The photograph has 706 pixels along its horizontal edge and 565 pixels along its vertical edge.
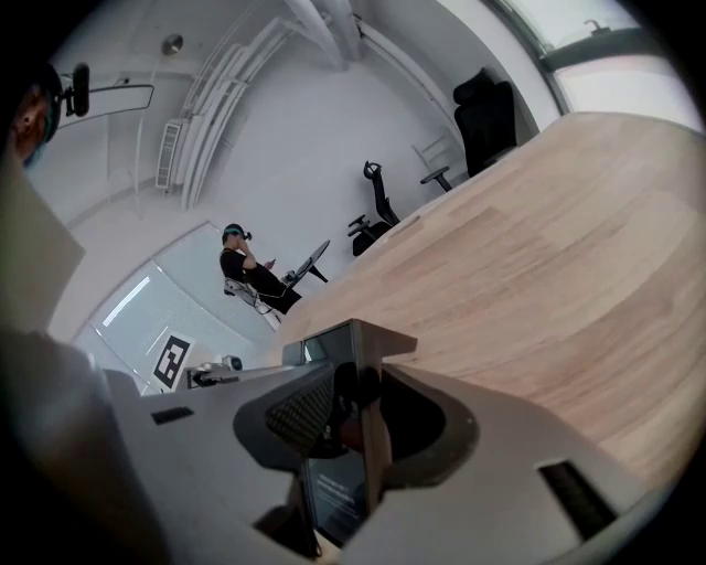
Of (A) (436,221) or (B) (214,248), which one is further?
(B) (214,248)

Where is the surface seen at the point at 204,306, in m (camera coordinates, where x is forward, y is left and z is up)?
(1.580, 1.802, -0.285)

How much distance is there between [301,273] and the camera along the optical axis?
1.649 m

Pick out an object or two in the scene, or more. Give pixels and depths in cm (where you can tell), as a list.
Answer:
- telephone [370,432]
- person [248,272]: 134.2 cm

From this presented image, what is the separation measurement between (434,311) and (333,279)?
440 millimetres

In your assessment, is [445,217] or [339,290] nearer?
[445,217]

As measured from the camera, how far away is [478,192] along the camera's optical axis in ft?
0.895

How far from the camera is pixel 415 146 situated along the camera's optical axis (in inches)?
55.90

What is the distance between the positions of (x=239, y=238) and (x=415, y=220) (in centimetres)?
160.7

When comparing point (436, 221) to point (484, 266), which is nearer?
point (484, 266)

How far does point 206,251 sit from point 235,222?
657 mm

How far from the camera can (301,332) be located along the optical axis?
0.467m

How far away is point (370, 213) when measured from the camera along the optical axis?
6.342 feet

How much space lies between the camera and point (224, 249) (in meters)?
1.304

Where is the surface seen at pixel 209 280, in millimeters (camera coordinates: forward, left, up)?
(1733, 1878, 20)

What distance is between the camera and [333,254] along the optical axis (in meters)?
2.322

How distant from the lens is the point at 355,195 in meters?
1.835

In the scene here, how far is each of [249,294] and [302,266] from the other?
671 millimetres
